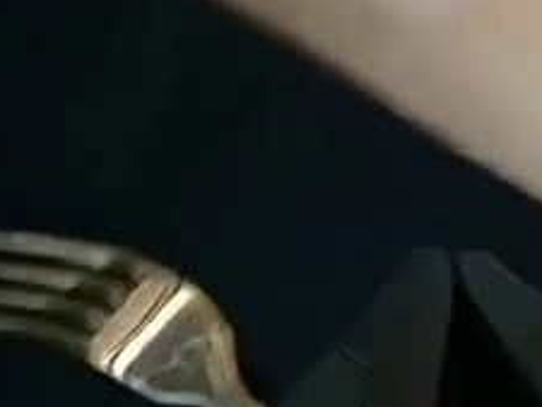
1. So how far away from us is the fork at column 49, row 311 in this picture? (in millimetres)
157 millimetres
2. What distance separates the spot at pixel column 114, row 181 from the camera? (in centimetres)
14.7 centimetres
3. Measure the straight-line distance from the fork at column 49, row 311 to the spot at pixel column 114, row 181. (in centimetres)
3.0 centimetres
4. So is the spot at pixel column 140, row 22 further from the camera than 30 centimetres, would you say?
no
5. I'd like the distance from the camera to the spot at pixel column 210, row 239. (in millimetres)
151 millimetres
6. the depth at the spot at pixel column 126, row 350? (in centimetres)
16.0 centimetres
